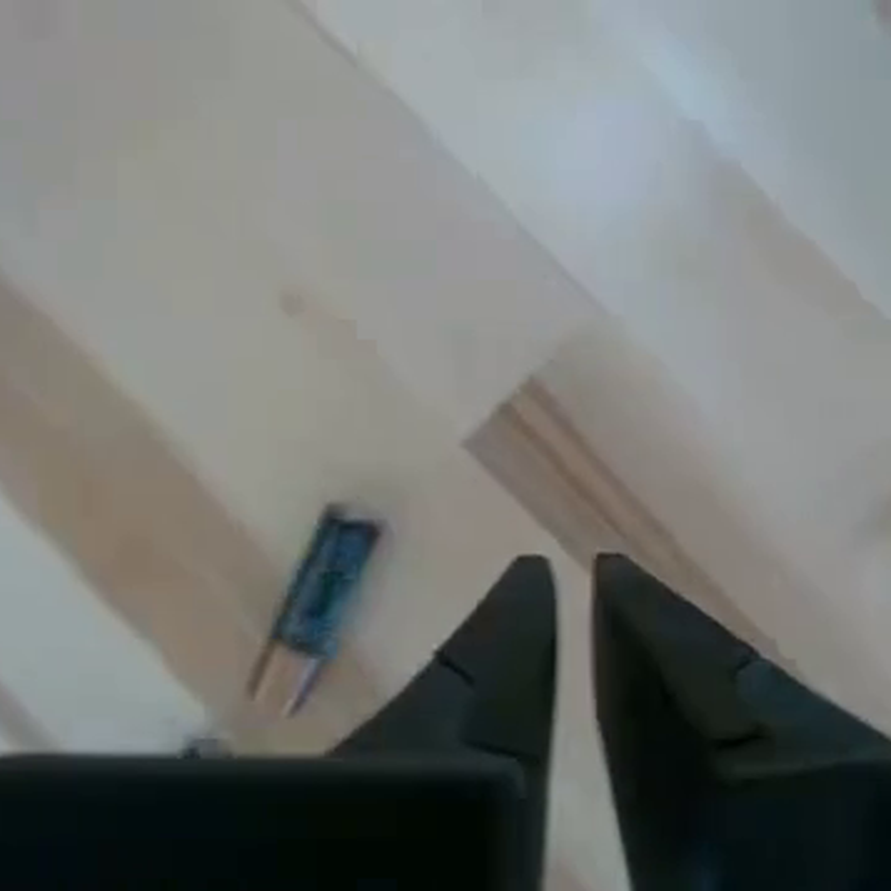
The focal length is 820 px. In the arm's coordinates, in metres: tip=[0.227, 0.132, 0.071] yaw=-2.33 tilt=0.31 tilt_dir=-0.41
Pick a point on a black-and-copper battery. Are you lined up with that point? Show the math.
Black-and-copper battery: pixel (303, 645)
Going straight down, the gripper lands at: (570, 517)
Error right in the picture ≈ -0.062 m
Error up in the picture ≈ -0.032 m
Picture right, in the arm's axes = (cos(yaw), sin(yaw)) = (cos(-2.33), sin(-2.33)) = (-0.688, -0.725)
Picture up, in the arm's axes = (-sin(yaw), cos(yaw)) = (0.725, -0.688)
Move = error right * picture right + error up * picture up = -0.062 * (-0.688, -0.725) + (-0.032) * (0.725, -0.688) = (0.019, 0.067) m
Goal = tip + move = (0.227, 0.132) + (0.019, 0.067) = (0.246, 0.199) m
Length of the move = sqrt(0.019^2 + 0.067^2) = 0.070 m
Lined up (within 0.02 m)? 0.070 >= 0.02, so no
